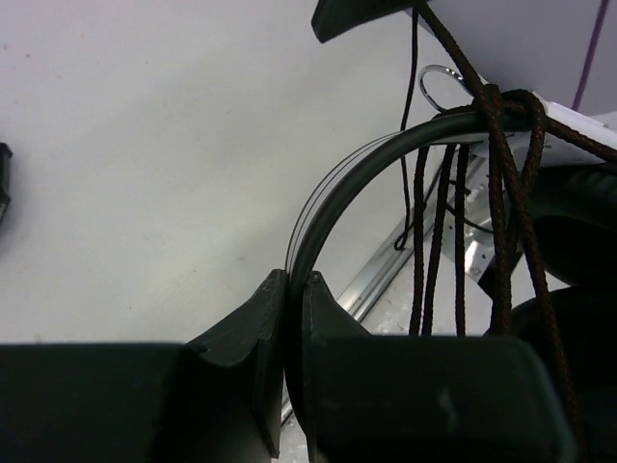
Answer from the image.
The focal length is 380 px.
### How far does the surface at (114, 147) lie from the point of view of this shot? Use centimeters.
Approximately 45.0 centimeters.

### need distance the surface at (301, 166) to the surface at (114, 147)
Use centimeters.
I get 23.2 centimeters.

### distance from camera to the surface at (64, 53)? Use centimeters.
Close to 47.5 centimeters.

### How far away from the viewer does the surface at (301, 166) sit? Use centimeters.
Roughly 50.8 centimeters.

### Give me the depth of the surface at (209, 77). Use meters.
Roughly 0.519 meters from the viewpoint.

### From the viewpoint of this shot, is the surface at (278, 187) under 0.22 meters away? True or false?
False.

